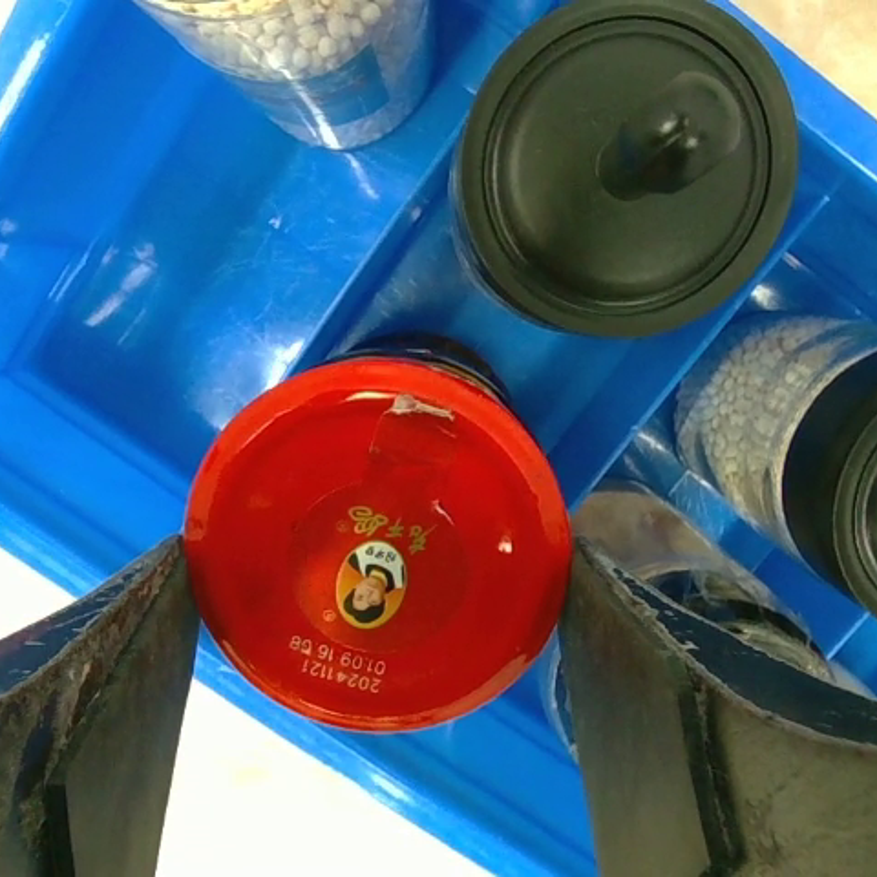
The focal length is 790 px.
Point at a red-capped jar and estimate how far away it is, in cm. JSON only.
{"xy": [379, 525], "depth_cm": 13.2}
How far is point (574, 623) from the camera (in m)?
0.131
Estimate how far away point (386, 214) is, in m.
0.254
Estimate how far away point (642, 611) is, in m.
0.105
